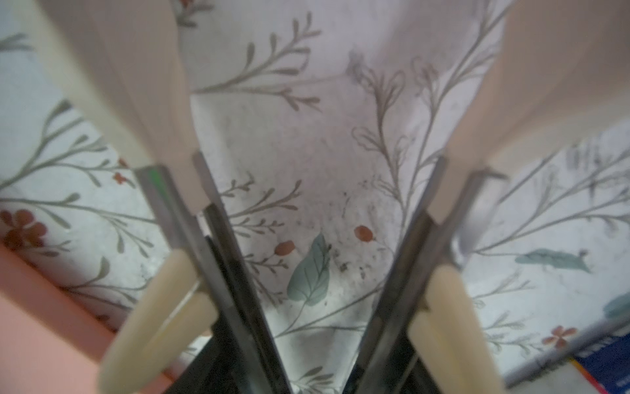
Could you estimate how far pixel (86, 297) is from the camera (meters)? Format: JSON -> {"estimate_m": 0.090}
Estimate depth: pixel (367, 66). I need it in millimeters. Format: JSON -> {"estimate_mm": 65}
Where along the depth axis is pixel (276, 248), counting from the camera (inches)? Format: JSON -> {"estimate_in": 3.3}
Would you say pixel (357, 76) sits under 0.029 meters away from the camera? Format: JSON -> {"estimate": false}
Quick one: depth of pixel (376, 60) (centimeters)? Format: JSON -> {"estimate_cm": 6.4}
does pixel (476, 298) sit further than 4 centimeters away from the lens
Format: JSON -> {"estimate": true}
